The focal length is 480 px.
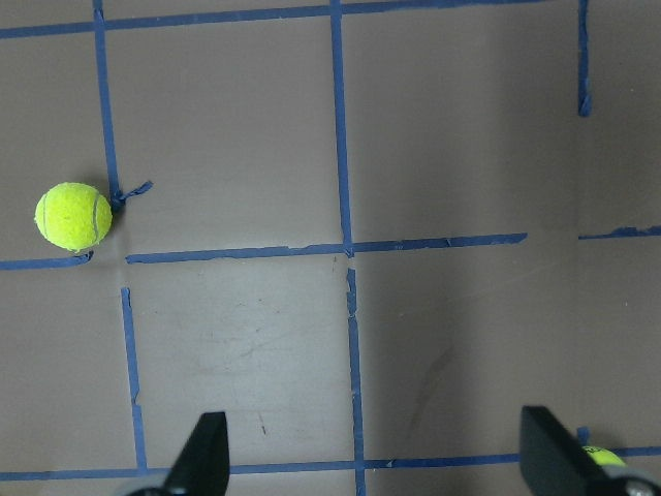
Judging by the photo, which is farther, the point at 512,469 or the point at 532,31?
the point at 512,469

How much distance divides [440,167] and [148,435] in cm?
43.0

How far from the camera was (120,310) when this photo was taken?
514 millimetres

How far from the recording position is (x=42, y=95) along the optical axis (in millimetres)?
492

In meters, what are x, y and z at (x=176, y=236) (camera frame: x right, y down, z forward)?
(-0.168, -0.012, 0.505)

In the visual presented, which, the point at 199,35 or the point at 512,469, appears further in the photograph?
the point at 512,469

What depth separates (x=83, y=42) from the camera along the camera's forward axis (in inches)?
19.13

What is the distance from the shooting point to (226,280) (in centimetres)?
50.8

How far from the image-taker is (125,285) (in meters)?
0.511

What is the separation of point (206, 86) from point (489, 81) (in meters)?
0.287

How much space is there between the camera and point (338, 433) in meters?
0.523

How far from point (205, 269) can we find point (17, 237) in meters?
0.204

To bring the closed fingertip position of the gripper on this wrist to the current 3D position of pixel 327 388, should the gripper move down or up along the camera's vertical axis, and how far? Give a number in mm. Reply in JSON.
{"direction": "down", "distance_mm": 94}

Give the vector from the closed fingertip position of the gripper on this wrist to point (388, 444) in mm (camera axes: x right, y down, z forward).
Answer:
(47, 158, 363)

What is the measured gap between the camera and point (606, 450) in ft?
1.698

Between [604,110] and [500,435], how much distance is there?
1.175ft

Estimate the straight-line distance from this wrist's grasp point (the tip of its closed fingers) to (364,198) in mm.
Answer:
353

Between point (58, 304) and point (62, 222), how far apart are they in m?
0.120

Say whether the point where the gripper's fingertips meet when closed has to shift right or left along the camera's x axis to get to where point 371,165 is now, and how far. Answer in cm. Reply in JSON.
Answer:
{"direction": "right", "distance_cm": 2.6}

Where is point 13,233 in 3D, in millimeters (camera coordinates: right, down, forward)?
(-342, -15, 508)

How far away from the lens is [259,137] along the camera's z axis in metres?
0.492

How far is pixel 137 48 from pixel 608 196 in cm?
50.6

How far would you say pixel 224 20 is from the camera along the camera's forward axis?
18.91 inches

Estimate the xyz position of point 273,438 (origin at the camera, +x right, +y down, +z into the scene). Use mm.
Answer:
(-68, 211, 525)
